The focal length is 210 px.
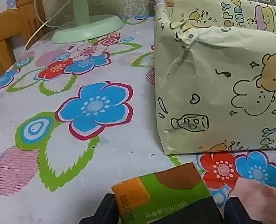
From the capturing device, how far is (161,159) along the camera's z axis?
0.157 metres

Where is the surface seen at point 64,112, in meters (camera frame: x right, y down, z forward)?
(-0.079, -0.001, 0.220)

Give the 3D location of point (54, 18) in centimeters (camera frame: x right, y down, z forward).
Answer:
(-24.4, -27.1, 53.3)

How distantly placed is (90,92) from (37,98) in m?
0.075

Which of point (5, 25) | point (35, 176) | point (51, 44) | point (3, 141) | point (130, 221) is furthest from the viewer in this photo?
point (5, 25)

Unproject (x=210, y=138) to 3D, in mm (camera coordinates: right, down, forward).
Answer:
(48, 18, 137)

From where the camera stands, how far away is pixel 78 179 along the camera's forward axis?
0.490ft

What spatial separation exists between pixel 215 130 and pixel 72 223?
0.112 metres

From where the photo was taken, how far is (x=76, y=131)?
0.192 meters

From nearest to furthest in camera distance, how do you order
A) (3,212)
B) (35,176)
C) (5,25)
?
(3,212), (35,176), (5,25)

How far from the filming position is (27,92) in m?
0.270

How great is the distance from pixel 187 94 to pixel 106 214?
0.074m

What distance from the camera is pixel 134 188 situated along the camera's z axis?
11.0cm

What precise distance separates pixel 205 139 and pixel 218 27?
75 millimetres

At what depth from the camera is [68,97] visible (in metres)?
0.241

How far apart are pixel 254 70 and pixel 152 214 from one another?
9.3 cm

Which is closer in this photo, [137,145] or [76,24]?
[137,145]

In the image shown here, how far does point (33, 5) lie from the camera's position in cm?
48.2

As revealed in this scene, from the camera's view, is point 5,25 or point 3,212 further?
point 5,25

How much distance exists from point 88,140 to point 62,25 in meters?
0.425

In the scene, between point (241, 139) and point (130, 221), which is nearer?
point (130, 221)

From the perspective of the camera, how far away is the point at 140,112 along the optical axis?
0.205m

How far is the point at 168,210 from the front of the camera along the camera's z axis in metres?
0.098
